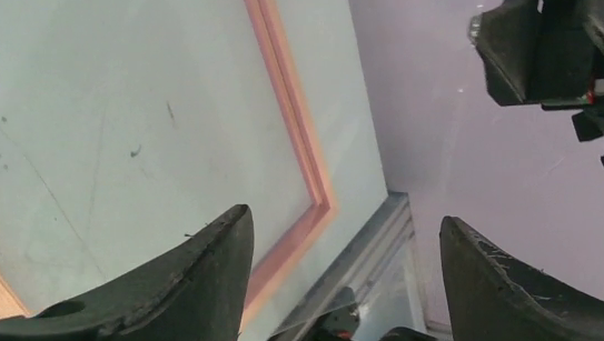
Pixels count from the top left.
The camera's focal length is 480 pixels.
> Estimate the camera's range to point (x=503, y=140). In millimeters, please.
654 millimeters
> So how far away from us is point (x=17, y=273) in this picture (millimeters)?
325 millimeters
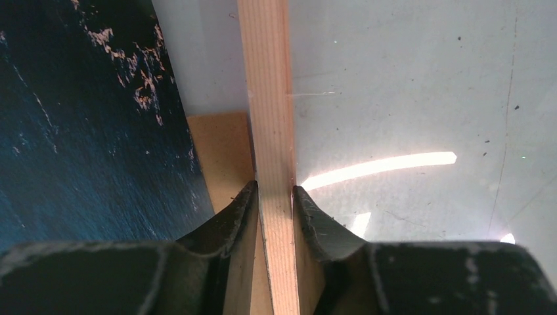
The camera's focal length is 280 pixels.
> Estimate the camera's range to point (x=492, y=83). In millimeters, please.
146 millimeters
> So how far away from us is point (x=512, y=34) in this picture (millimeters)?
136 millimeters
